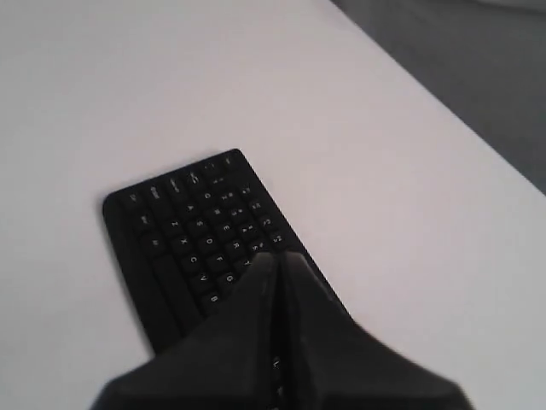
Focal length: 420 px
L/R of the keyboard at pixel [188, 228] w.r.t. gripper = left
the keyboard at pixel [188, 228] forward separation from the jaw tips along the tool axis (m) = 0.234
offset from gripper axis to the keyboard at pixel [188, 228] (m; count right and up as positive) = -0.072, -0.089
